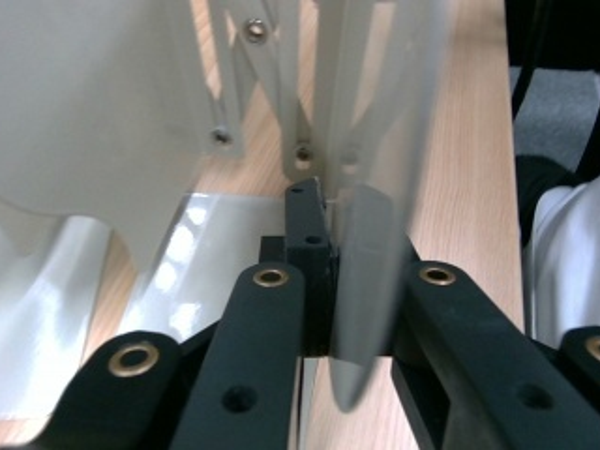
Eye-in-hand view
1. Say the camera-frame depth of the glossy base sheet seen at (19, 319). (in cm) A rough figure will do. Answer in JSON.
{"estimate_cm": 18}
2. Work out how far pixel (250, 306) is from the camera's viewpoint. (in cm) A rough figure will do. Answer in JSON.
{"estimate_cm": 7}
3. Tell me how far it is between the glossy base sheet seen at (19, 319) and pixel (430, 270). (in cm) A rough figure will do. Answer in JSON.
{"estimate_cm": 18}
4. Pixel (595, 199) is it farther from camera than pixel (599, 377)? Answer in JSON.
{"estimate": true}
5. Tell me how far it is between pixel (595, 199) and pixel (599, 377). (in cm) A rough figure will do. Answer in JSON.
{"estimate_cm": 24}
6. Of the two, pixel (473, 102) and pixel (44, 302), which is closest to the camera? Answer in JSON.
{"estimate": "pixel (44, 302)"}
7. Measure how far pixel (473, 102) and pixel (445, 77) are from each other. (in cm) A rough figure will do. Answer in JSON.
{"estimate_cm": 3}
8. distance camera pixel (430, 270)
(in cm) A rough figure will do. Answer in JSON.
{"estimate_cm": 8}
